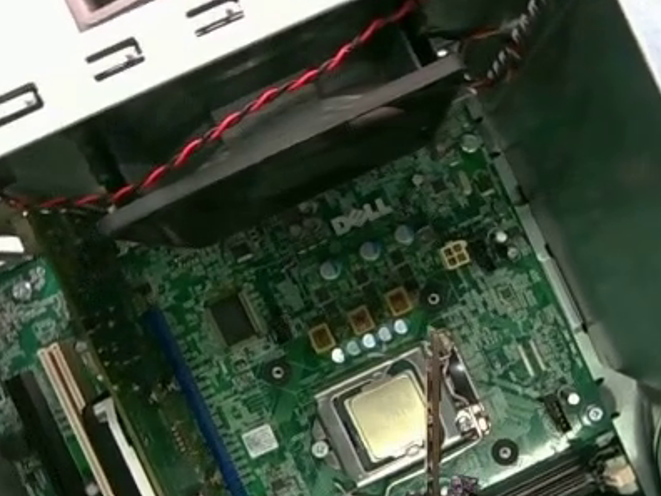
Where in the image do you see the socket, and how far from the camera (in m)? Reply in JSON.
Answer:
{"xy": [384, 423], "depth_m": 0.282}

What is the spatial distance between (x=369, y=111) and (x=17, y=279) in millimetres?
211

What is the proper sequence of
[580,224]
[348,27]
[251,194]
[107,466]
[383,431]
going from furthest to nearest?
[383,431]
[580,224]
[107,466]
[251,194]
[348,27]

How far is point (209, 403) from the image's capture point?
0.292m

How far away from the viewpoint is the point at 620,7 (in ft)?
0.487

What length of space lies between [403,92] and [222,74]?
39mm

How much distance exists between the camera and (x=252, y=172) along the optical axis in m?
0.164

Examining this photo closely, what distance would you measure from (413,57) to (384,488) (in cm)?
19.8

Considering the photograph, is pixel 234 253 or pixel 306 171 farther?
pixel 234 253

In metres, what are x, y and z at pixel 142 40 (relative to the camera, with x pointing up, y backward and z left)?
(0.042, -0.138, 0.038)

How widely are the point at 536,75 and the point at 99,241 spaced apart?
17.7 centimetres

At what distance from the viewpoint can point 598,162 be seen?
200 millimetres

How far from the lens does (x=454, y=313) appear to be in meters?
0.287

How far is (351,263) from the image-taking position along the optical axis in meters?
0.291

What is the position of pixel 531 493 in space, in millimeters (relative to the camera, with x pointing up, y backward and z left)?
(-108, -279, -88)

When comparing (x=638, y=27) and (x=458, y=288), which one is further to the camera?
(x=458, y=288)

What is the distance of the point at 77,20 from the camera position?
1.034 feet

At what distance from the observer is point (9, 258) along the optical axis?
28.4 cm
